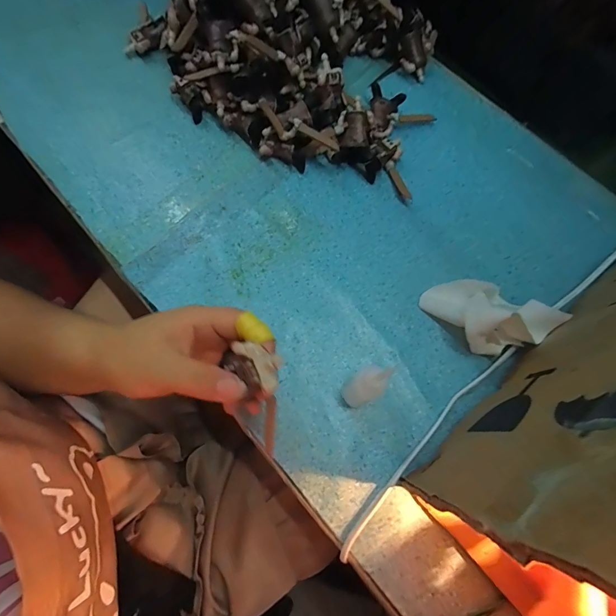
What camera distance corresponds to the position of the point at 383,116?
1.236 ft

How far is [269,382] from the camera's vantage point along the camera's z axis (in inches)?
8.01

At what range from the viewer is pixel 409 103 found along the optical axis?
0.394m

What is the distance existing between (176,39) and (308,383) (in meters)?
0.367

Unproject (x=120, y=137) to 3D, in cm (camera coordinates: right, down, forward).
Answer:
(-20.1, -18.2, 37.5)

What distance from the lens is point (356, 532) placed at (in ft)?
0.840

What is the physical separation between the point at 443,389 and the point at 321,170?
0.247 m

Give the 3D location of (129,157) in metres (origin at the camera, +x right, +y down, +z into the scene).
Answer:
(-0.186, -0.156, 0.365)

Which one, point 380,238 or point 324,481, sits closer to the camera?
point 324,481

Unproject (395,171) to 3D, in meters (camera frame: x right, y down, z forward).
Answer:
(0.091, -0.140, 0.366)

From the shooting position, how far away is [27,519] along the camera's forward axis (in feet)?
0.619

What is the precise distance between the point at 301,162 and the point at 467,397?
0.274 meters

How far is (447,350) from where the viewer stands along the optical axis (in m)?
0.311

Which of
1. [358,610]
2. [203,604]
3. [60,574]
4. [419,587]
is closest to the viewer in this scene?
[60,574]

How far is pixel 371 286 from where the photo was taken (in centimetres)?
32.8

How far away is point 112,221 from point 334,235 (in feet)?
0.709

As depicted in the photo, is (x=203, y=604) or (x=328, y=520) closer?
(x=328, y=520)

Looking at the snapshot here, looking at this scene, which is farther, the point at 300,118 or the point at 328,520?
the point at 300,118

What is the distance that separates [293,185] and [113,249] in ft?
0.608

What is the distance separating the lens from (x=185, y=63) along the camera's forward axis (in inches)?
14.94

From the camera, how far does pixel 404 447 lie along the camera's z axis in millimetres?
281

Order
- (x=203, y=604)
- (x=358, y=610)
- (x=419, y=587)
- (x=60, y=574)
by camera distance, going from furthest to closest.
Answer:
(x=358, y=610) → (x=203, y=604) → (x=419, y=587) → (x=60, y=574)

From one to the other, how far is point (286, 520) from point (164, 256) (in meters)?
0.292
